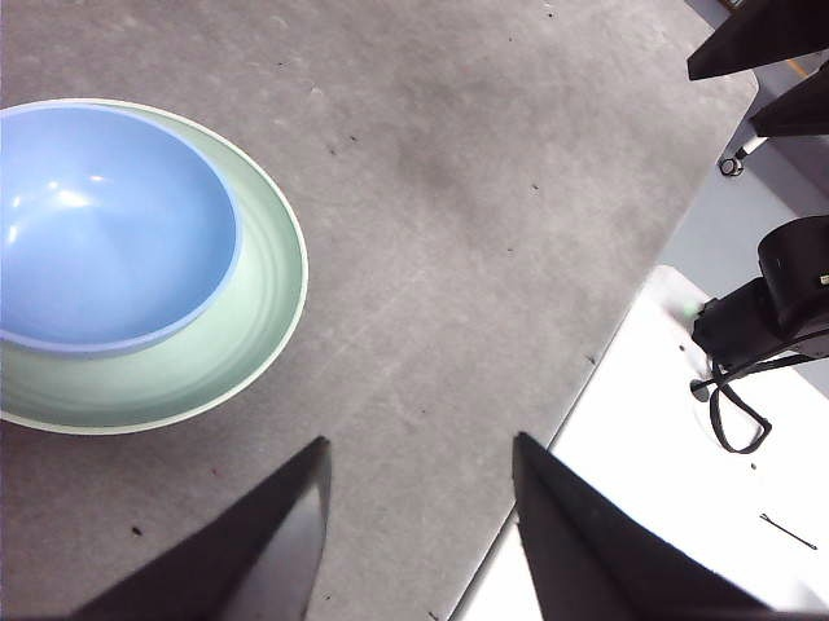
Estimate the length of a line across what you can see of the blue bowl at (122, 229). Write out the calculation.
Physical size ≈ 12.3 cm
Opposite edges: (120, 111), (120, 351)
Size in pixels = 351 - 111 = 240 px
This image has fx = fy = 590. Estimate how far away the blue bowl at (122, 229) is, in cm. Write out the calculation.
Distance = focal length × physical size / size in pixels = 590 × 12.3 / 240 = 30.2 cm
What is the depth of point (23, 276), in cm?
28.9
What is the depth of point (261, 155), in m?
0.406
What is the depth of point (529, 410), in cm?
40.4
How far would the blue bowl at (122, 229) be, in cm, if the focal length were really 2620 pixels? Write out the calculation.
Distance = focal length × physical size / size in pixels = 2620 × 12.3 / 240 = 134.3 cm
